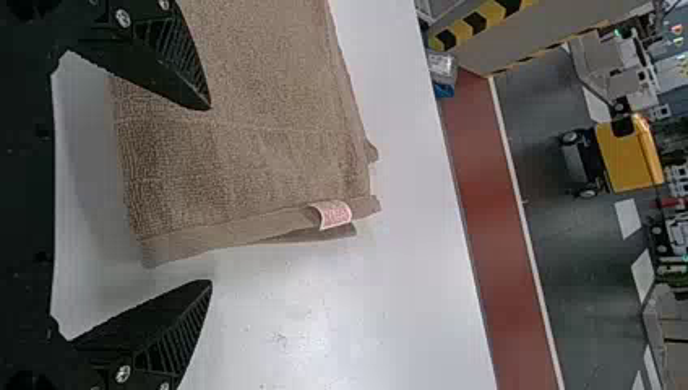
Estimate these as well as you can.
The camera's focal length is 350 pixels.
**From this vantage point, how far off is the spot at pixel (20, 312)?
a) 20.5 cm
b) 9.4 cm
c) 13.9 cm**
b

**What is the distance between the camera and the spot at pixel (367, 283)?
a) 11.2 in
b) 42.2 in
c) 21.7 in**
a

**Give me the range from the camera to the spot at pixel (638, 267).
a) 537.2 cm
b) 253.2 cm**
a

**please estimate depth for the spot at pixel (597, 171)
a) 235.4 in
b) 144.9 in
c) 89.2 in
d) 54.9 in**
b

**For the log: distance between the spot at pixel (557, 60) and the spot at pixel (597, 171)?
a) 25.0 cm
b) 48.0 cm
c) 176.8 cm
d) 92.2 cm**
c

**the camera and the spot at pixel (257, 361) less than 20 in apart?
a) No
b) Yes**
b

